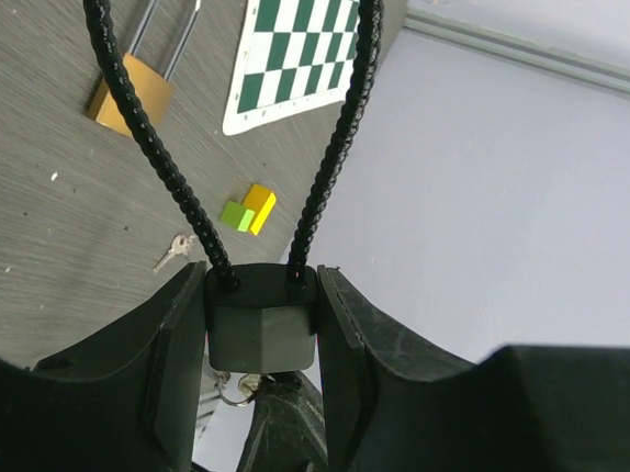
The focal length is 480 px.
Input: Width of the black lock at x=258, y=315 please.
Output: 28 millimetres.
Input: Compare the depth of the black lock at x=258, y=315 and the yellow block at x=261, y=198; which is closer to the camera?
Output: The black lock.
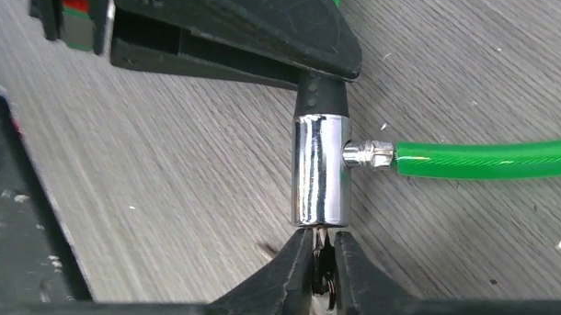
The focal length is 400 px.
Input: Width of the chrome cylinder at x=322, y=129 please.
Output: 20 millimetres.
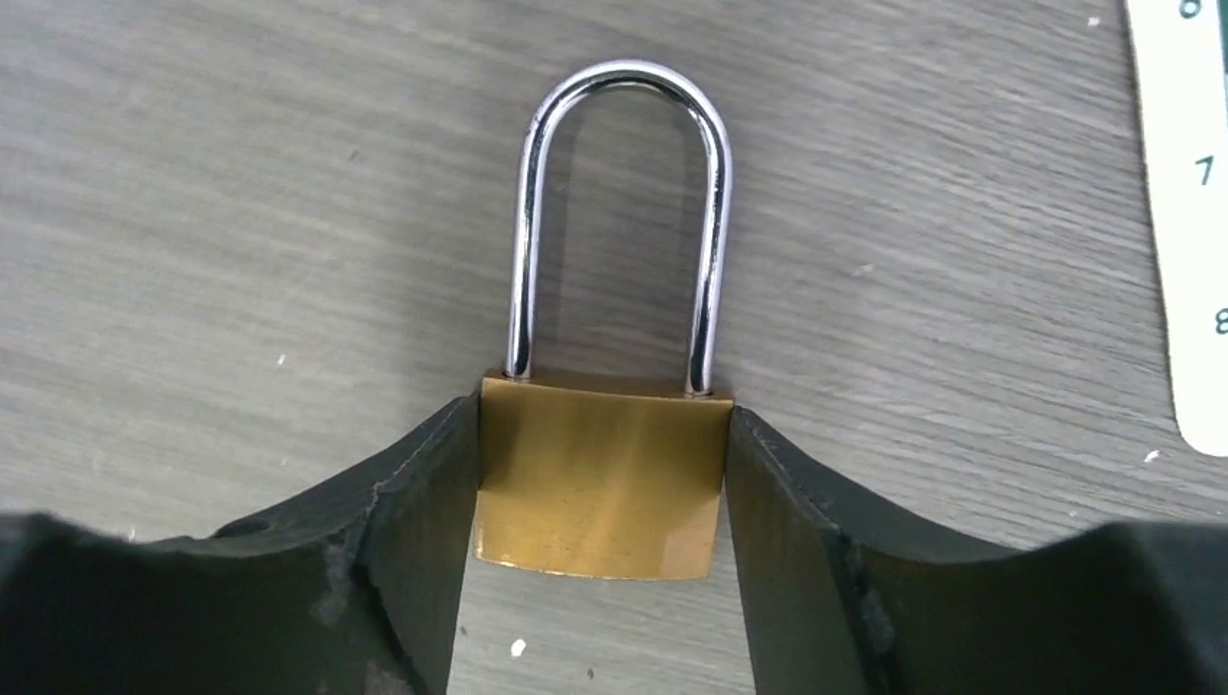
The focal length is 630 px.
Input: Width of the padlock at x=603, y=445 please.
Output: 48 millimetres.
